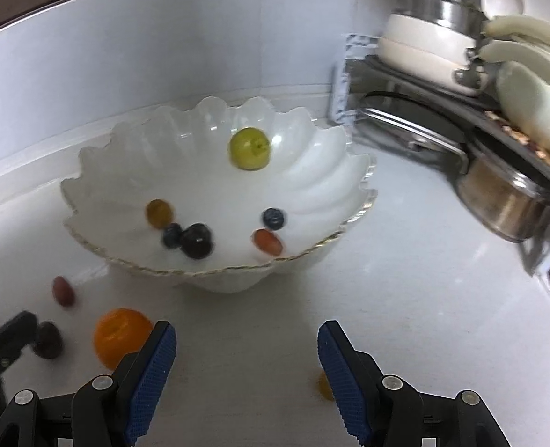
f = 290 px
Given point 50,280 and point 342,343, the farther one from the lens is point 50,280.
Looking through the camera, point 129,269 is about 144 mm away.
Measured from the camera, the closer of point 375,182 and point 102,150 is point 102,150.
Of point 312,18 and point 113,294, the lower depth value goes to point 113,294.
